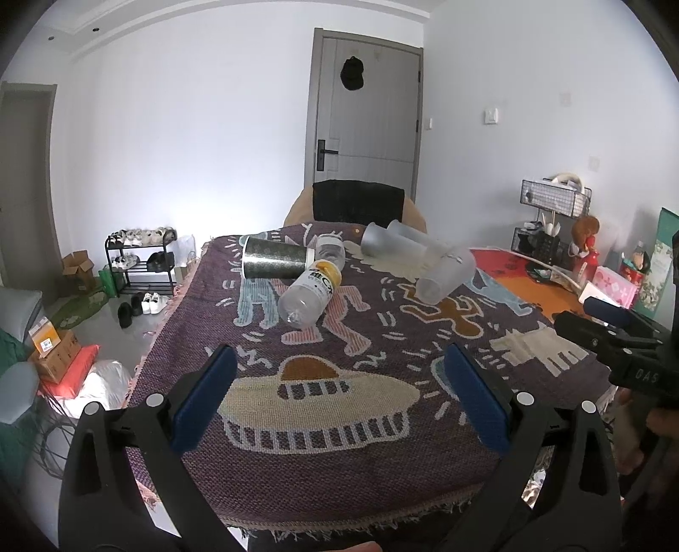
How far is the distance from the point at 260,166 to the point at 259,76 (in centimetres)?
71.0

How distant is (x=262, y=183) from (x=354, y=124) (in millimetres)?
809

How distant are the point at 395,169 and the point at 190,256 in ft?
5.705

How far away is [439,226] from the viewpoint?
1.694 m

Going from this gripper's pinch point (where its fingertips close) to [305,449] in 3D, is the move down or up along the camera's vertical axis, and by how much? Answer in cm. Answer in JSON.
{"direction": "down", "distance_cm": 12.9}

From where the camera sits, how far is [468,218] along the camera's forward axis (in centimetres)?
137.7

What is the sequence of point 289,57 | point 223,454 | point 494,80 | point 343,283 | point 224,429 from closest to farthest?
point 223,454 → point 224,429 → point 343,283 → point 494,80 → point 289,57

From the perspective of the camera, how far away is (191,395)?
68 millimetres

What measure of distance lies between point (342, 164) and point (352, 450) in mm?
1898

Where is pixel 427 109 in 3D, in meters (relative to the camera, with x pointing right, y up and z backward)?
(0.684, 1.258, -1.654)

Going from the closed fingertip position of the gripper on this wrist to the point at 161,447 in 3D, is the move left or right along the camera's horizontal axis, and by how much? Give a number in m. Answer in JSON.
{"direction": "left", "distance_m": 0.045}

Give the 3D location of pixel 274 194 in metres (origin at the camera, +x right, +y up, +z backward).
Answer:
(-0.479, 0.574, -1.832)

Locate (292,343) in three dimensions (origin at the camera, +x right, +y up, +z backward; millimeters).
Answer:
(-63, -97, -343)

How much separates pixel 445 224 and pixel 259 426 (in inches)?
65.81

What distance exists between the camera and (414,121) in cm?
178.1

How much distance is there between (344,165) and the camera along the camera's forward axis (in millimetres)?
1838

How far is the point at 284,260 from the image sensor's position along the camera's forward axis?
1.588 ft

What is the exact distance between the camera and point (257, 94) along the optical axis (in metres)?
1.495

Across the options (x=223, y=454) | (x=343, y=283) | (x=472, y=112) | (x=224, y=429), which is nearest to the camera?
(x=223, y=454)

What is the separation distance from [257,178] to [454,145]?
1387 mm

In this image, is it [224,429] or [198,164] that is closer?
[224,429]

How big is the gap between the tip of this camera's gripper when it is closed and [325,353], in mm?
210

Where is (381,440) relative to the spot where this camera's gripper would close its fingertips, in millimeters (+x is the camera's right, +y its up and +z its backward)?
(41, -126, -81)

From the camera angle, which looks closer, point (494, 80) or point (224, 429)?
point (224, 429)

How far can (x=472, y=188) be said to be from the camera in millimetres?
1315

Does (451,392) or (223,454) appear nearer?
(223,454)

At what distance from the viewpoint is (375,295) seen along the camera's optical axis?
484mm
